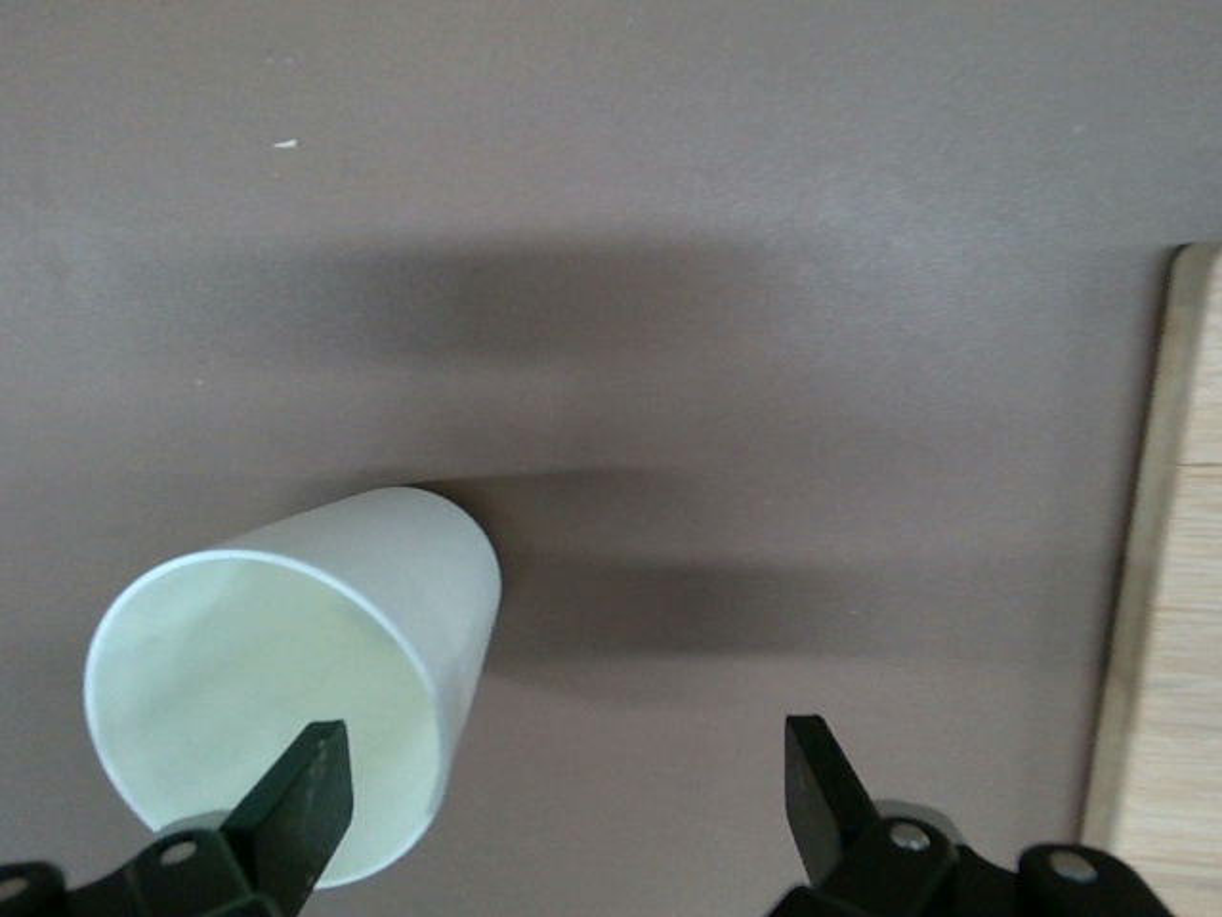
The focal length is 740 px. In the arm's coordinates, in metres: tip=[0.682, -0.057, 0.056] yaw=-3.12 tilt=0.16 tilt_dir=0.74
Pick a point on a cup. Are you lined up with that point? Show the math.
Cup: pixel (327, 652)
Spot straight below the gripper: (601, 619)
Offset right in the picture ≈ -0.075 m
Offset up in the picture ≈ -0.002 m
Picture right, in the arm's axes = (cos(yaw), sin(yaw)) = (cos(-3.12), sin(-3.12)) = (-1.000, -0.022)
Picture up, in the arm's axes = (-sin(yaw), cos(yaw)) = (0.022, -1.000)
Move = offset right · picture right + offset up · picture up = -0.075 · (-1.000, -0.022) + (-0.002) · (0.022, -1.000) = (0.075, 0.004) m
New position = tip + move = (0.682, -0.057) + (0.075, 0.004) = (0.757, -0.053) m
Length of the move = √(0.075² + 0.004²) = 0.075 m
Lined up (within 0.02 m)? 0.075 ≥ 0.02, so no
